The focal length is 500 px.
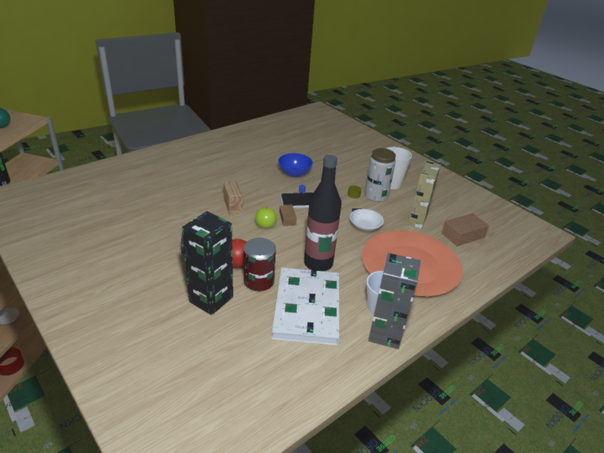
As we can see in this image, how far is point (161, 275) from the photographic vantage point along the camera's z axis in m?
1.20

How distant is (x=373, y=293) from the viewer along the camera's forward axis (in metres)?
1.10

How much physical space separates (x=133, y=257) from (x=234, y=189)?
0.34m

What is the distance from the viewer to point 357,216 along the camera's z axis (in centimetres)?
143.5

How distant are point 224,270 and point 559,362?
168.5 centimetres

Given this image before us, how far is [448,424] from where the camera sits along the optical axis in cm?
183.6

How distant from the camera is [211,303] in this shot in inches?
42.71

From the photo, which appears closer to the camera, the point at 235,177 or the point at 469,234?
the point at 469,234

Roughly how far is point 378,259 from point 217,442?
2.026 ft

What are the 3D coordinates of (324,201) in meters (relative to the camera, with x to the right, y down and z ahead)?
(0.050, -0.056, 1.135)

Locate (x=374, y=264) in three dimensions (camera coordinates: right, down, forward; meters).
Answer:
(0.183, 0.097, 1.269)

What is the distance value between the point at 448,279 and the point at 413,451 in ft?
2.69

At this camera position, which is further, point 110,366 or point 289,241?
point 289,241

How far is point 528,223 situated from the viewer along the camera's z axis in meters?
1.49

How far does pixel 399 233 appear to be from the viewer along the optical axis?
137.9cm

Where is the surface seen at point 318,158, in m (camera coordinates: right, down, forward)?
(0.058, -0.234, 1.719)

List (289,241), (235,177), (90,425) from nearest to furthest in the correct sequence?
1. (90,425)
2. (289,241)
3. (235,177)

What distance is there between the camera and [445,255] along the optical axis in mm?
1319

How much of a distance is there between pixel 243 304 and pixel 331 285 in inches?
8.22

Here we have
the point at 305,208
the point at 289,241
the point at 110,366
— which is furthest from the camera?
the point at 305,208

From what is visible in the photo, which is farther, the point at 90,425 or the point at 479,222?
the point at 479,222

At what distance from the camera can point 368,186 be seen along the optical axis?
59.29 inches

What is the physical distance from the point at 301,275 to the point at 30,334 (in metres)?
1.40
